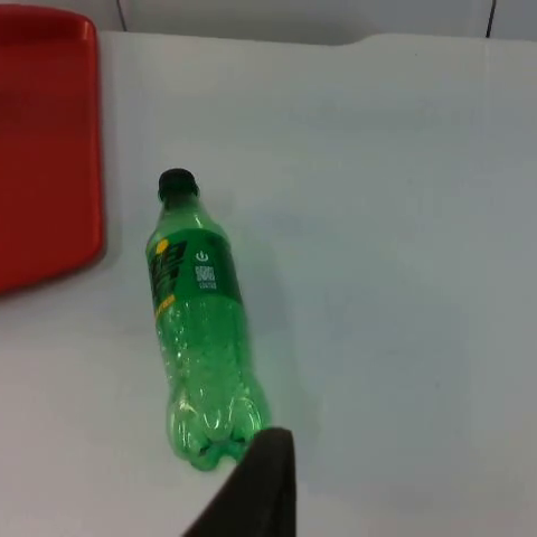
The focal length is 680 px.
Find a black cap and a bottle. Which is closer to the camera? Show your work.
Black cap: at (177, 179), depth ~ 53.3 cm
Bottle: at (217, 411), depth ~ 41.0 cm
Depths: 41.0 < 53.3
Closer to the camera: bottle
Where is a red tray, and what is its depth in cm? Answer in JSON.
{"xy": [36, 228], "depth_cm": 55.8}
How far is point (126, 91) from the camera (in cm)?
66.7
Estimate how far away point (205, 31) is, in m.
0.753
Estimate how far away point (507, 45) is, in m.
0.712
